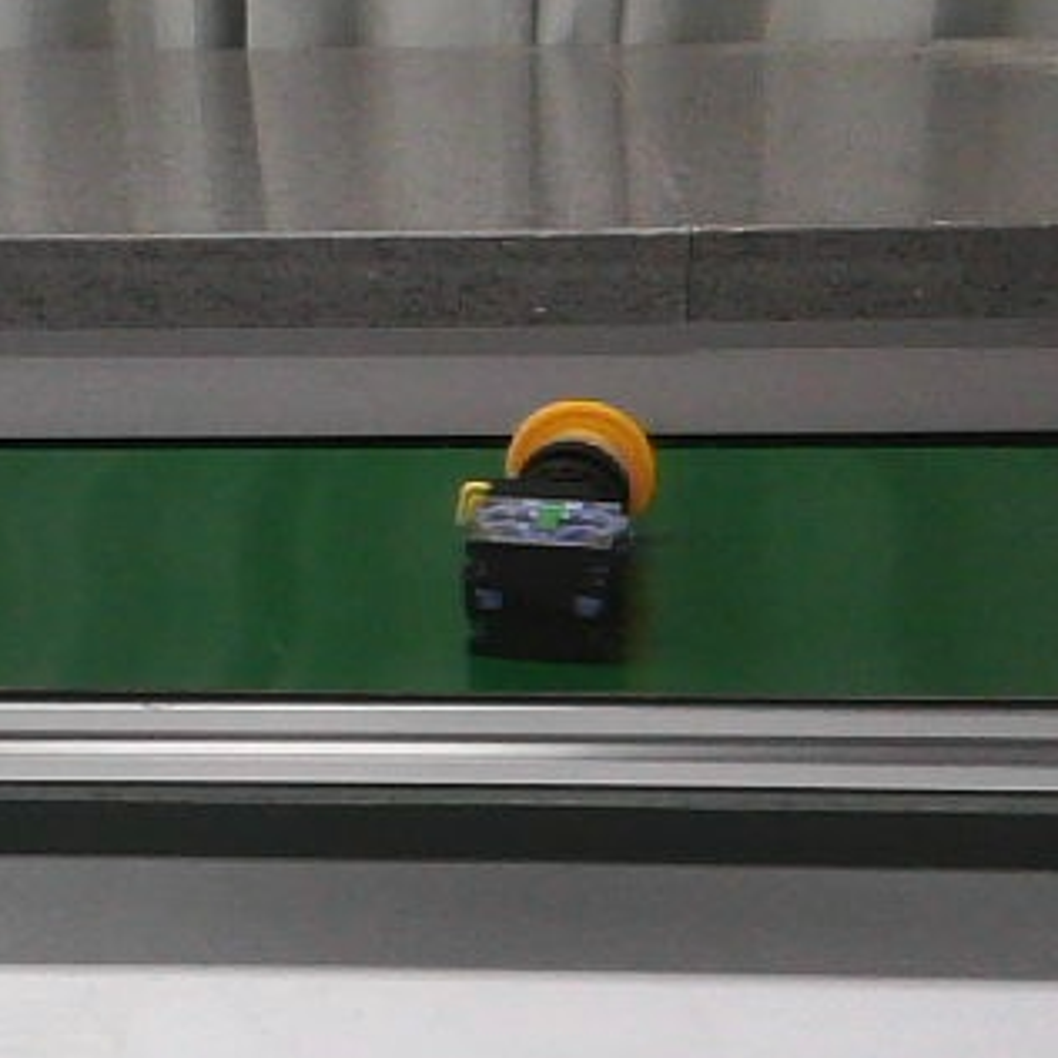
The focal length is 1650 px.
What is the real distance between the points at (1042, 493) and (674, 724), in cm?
15.8
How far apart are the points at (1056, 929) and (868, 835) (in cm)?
5.2
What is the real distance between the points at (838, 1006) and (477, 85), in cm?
99.3
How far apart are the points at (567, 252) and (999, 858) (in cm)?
31.9
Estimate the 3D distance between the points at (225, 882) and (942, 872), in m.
0.178
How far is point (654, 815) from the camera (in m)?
0.433
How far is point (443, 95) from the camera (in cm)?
124.4
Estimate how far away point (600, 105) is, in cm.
123.8
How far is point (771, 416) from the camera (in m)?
0.685
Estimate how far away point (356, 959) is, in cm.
38.2
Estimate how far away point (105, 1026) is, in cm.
36.2
